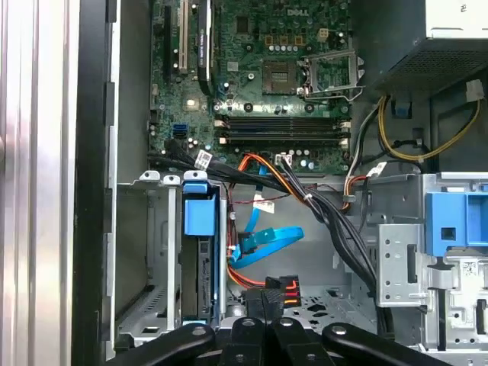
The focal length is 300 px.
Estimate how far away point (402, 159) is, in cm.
36.5
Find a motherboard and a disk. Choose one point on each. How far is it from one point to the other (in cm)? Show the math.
Motherboard: at (267, 84), depth ≈ 37.1 cm
Disk: at (205, 259), depth ≈ 22.6 cm
Offset across the image ≈ 18.9 cm
Depth offset = 37.1 - 22.6 = 14.5 cm
Total distance = sqrt(offset across the image^2 + depth offset^2) = sqrt(18.9^2 + 14.5^2) = 23.8 cm
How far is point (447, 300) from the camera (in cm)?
22.1
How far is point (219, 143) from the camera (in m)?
0.35
